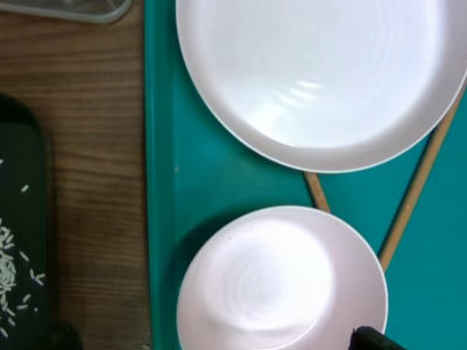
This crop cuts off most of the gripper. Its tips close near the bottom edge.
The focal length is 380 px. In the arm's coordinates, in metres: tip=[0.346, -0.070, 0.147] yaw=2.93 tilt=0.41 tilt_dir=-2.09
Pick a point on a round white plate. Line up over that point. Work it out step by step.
Round white plate: at (327, 76)
Where the gripper would land: (185, 245)
Gap right in the image ≈ 0.089 m
Gap up in the image ≈ 0.109 m
Image right, in the arm's axes = (cos(yaw), sin(yaw)) = (cos(2.93), sin(2.93)) = (-0.978, 0.210)
Image up, in the arm's axes = (-sin(yaw), cos(yaw)) = (-0.210, -0.978)
Move = gap right · image right + gap up · image up = 0.089 · (-0.978, 0.210) + 0.109 · (-0.210, -0.978) = (-0.110, -0.088) m
Goal = tip + move = (0.346, -0.070) + (-0.110, -0.088) = (0.236, -0.158) m
Length of the move = √((-0.110)² + (-0.088)²) = 0.141 m
Lined up already (within 0.02 m)? 0.141 ≥ 0.02, so no
